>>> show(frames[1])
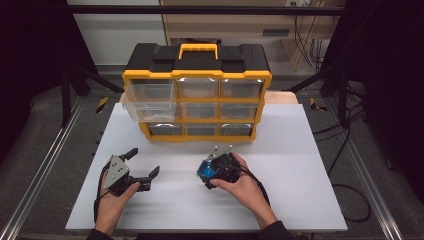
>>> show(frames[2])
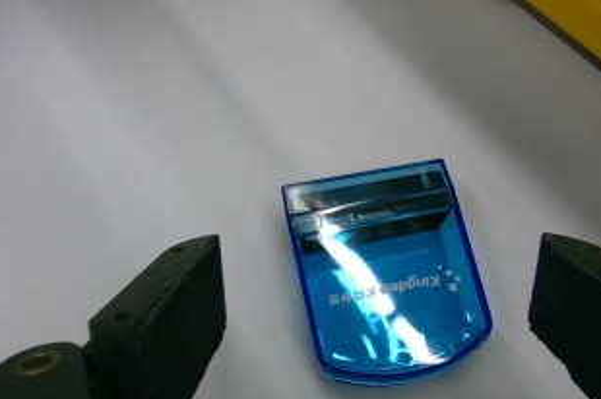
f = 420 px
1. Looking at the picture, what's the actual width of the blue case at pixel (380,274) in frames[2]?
The blue case at pixel (380,274) in frames[2] measures 4.7 cm across.
